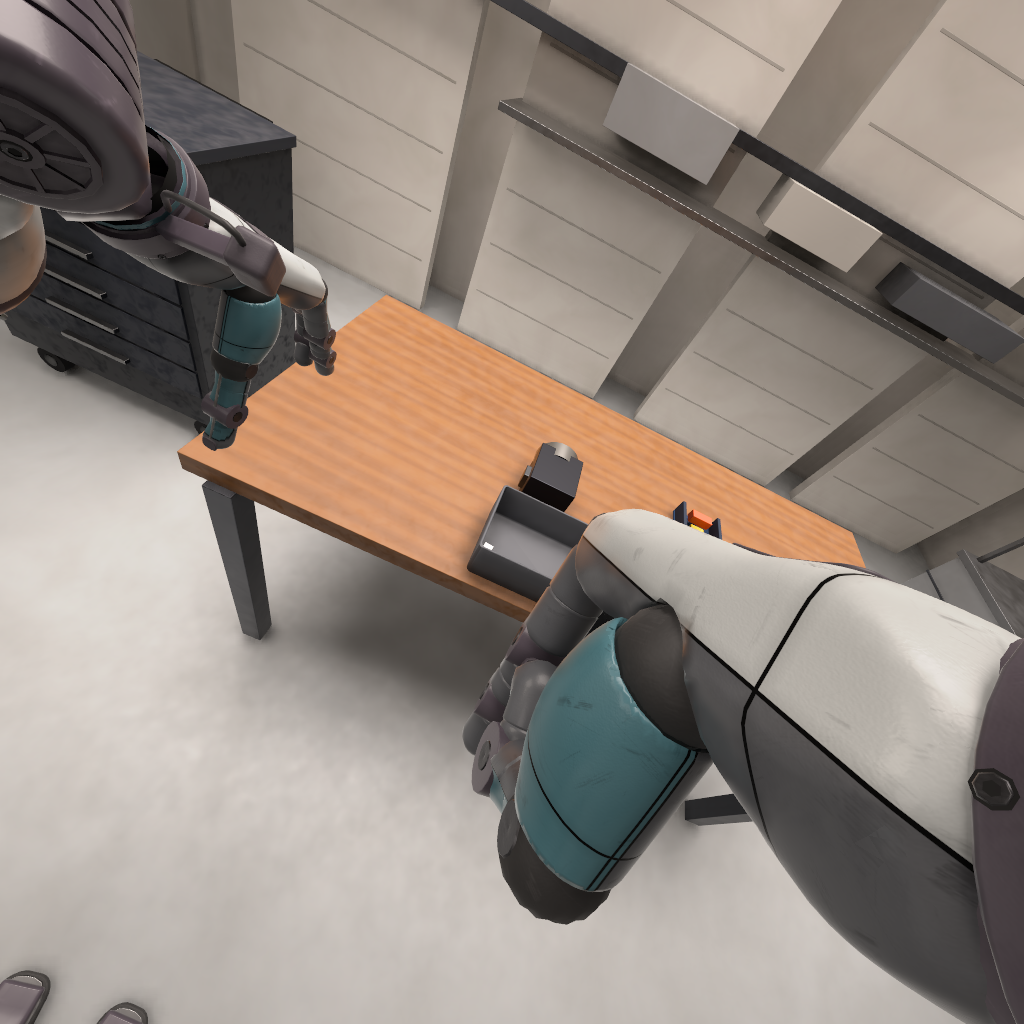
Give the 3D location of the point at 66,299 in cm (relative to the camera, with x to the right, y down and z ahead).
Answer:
(-141.7, -67.6, 136.6)

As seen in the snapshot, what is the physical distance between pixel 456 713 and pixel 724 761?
154.5 cm

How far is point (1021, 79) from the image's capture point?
5.352 ft

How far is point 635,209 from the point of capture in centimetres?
221.5

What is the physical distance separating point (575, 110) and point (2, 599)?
9.402ft

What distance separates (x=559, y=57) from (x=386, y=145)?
97.1 cm

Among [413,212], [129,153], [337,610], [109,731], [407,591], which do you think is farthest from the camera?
[413,212]

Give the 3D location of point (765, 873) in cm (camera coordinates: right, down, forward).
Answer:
(89.2, 127.1, 151.0)

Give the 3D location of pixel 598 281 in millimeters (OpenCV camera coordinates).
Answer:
(502, -1338, 2493)

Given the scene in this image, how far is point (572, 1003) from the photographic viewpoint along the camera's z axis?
3.724 feet

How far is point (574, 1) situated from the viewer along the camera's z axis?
5.865ft

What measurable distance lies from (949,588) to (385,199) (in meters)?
3.465

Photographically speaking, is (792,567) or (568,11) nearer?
(792,567)

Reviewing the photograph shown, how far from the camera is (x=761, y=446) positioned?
2.933m

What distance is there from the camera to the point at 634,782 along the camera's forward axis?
8.7cm

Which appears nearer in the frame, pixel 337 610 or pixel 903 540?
pixel 337 610

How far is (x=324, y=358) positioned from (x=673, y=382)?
274.6 centimetres

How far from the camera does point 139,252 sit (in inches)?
9.25

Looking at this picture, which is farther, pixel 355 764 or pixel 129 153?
pixel 355 764

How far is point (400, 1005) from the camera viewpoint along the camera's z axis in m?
1.026

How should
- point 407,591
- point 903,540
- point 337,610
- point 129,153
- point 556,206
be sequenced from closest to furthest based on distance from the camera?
point 129,153
point 337,610
point 407,591
point 556,206
point 903,540

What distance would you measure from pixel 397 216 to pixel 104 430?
191.0cm

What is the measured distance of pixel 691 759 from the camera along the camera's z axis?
8.5 centimetres
